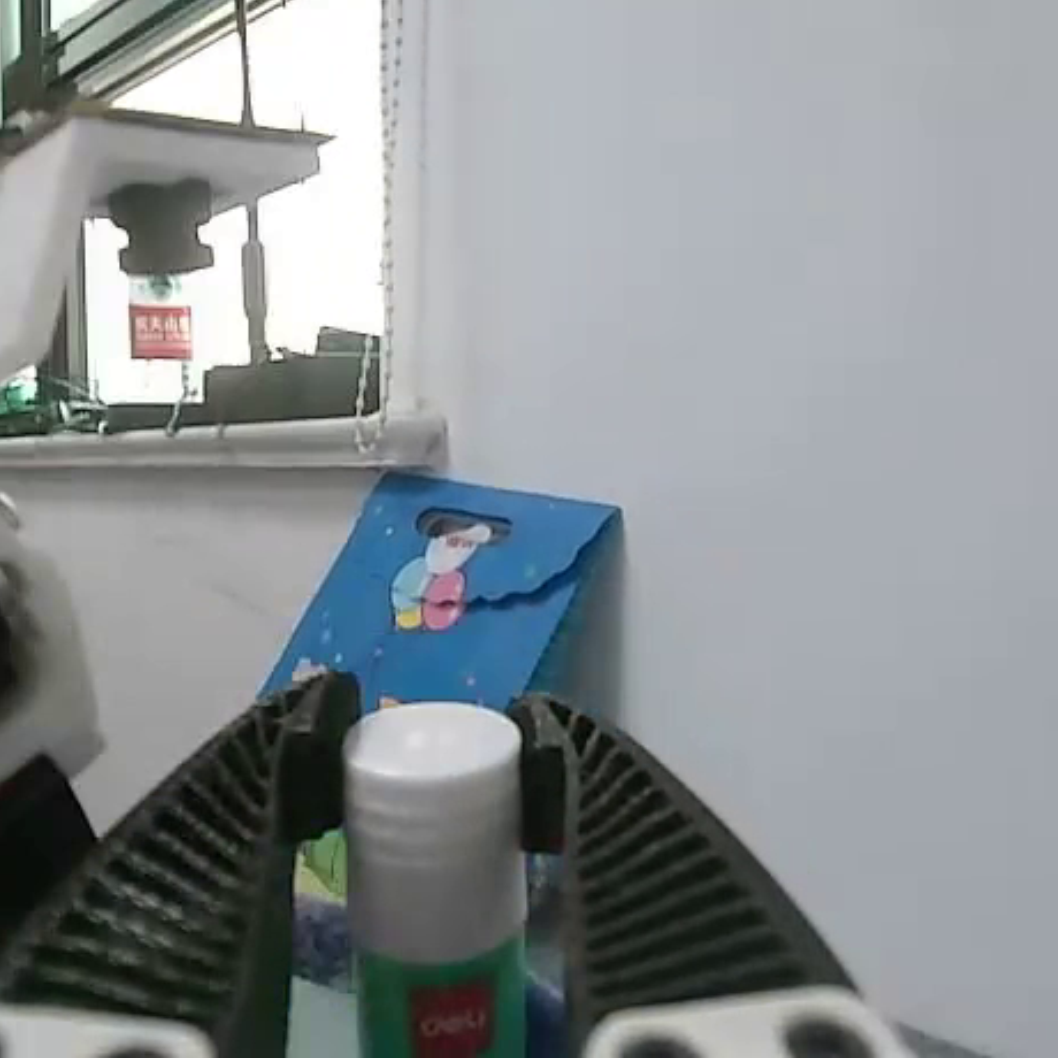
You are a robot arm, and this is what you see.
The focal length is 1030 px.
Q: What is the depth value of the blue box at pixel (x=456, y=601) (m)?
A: About 0.563 metres.
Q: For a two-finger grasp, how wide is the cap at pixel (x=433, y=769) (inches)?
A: About 0.7 inches.
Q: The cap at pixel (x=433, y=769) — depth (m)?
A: About 0.112 metres.
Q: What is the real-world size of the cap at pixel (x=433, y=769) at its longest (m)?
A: About 0.028 metres.
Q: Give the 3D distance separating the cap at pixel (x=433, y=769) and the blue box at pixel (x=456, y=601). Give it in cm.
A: About 45.2 centimetres.
